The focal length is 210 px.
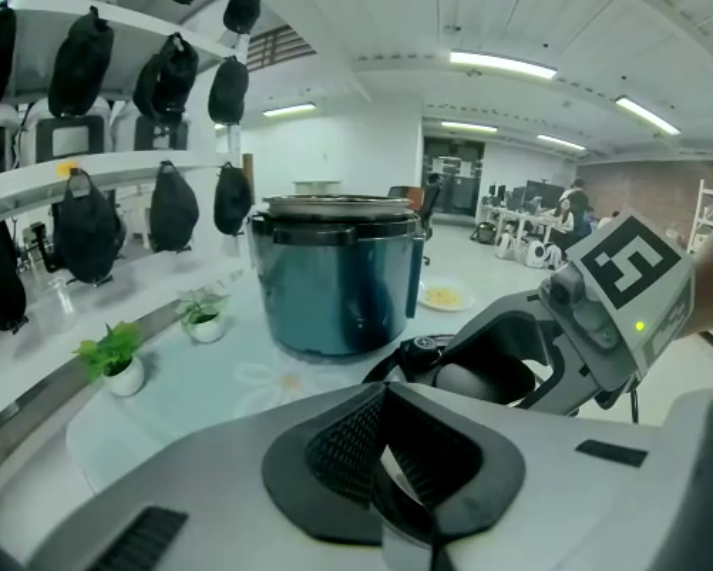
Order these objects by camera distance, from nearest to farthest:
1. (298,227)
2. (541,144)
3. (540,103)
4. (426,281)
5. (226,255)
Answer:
(298,227)
(426,281)
(226,255)
(540,103)
(541,144)

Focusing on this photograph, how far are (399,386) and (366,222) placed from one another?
0.169 metres

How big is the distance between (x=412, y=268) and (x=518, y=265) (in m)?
3.448

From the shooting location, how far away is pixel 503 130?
3.408 metres

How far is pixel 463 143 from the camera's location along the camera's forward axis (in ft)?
13.942

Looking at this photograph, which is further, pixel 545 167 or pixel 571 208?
pixel 545 167

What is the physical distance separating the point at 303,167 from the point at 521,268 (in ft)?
14.608

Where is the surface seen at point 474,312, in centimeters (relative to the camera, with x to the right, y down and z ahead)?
(25.5, 6.1, 42.4)

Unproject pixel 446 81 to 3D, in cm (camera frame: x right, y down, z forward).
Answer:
(137.3, -335.2, 249.9)

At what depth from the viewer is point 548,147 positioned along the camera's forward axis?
3343mm

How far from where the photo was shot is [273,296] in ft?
0.905

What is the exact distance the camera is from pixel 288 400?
0.811 feet

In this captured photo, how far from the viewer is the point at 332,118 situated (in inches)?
143.40

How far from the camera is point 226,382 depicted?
0.873 feet

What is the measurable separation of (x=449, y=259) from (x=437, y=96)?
3224 millimetres

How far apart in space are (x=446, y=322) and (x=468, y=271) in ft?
8.128

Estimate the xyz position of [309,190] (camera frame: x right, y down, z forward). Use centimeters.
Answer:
(-97.4, -190.9, 411.2)

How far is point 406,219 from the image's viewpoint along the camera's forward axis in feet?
0.864

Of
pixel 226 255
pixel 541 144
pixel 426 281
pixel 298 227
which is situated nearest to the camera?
pixel 298 227

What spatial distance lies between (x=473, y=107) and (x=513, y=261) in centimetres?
325.3

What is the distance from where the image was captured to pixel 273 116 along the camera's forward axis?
3.825m

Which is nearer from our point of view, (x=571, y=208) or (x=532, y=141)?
(x=571, y=208)
